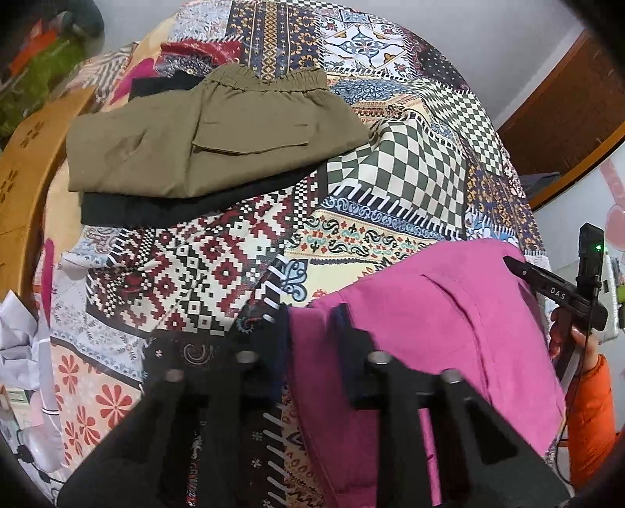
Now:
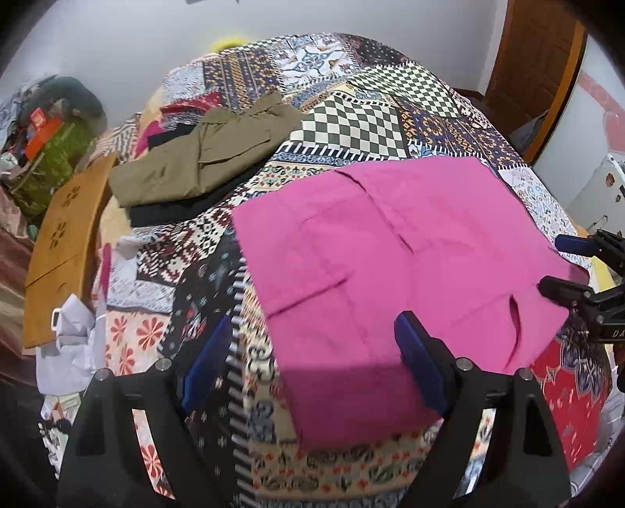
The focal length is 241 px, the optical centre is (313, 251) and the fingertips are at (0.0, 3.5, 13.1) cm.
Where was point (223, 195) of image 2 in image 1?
[220, 207]
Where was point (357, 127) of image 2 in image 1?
[433, 180]
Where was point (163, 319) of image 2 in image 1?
[131, 392]
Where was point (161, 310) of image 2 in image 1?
[124, 373]
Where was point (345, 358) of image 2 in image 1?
out of view
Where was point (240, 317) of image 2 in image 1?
[285, 485]
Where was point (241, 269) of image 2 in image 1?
[276, 414]
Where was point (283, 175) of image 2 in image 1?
[334, 235]
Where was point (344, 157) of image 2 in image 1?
[409, 219]
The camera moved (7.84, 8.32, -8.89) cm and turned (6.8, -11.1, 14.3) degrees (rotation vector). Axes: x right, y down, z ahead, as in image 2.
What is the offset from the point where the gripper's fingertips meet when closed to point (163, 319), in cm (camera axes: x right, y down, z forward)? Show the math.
Same point in image 1: (131, 392)
Lens distortion: too large to triangulate
Depth ≈ 22.1 cm
Right of the camera ≈ -16.6 cm
Down from the camera ≈ 7.5 cm
From the fingertips = (right, down, depth) − fingertips = (-16.6, 7.5, 22.1) − (0.0, 3.5, 13.1) = (-16.6, 4.0, 9.0) cm
If I closed now, would that point be between the fingertips? no
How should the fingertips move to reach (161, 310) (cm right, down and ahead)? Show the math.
Same point in image 1: (124, 373)
Lens distortion: too large to triangulate
Depth ≈ 23.3 cm
Right of the camera ≈ -17.8 cm
Down from the camera ≈ 6.8 cm
From the fingertips = (right, down, depth) − fingertips = (-17.8, 6.8, 23.3) − (0.0, 3.5, 13.1) = (-17.8, 3.3, 10.2) cm
If I closed now, would that point be between the fingertips? no
